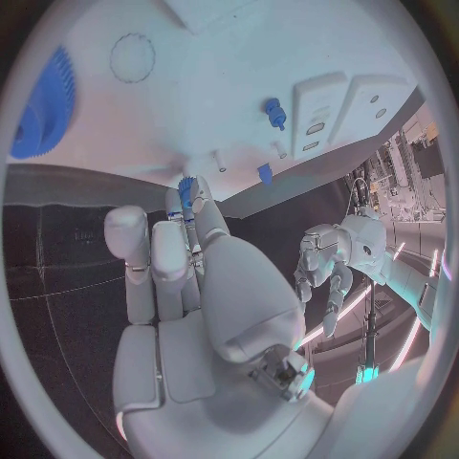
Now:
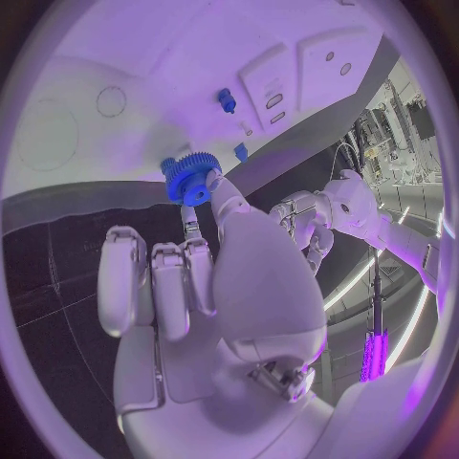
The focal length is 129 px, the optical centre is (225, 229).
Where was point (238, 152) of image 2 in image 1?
[262, 172]
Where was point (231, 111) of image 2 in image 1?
[281, 126]
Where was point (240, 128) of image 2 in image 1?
[273, 148]
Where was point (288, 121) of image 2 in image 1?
[316, 151]
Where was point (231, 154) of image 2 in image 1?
[254, 172]
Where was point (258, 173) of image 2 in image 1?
[270, 195]
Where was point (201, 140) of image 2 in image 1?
[230, 150]
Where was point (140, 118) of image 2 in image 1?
[165, 98]
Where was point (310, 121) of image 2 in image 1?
[334, 155]
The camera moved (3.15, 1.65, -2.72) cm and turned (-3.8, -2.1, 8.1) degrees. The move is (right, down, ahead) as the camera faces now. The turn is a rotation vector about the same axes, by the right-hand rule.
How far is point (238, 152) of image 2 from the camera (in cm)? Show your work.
In image 1: (262, 172)
Lens distortion: too large to triangulate
Depth ~ 21.3 cm
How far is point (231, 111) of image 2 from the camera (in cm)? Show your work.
In image 1: (281, 126)
Lens distortion: too large to triangulate
Depth ~ 11.1 cm
